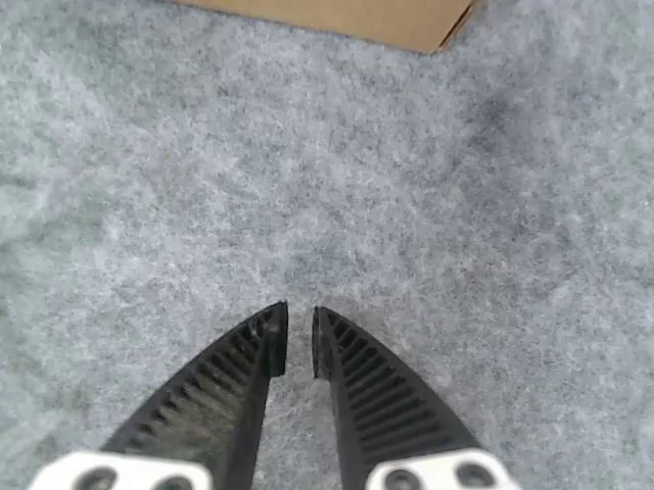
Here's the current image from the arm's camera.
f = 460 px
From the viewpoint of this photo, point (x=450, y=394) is 148 mm away.
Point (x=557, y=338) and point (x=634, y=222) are 50 mm apart.
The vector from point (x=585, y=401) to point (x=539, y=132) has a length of 92 mm.
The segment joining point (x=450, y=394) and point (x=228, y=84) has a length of 124 mm.
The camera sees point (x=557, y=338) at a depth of 155 mm.
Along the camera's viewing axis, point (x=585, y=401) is 153 mm out.
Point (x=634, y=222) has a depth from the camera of 162 mm.
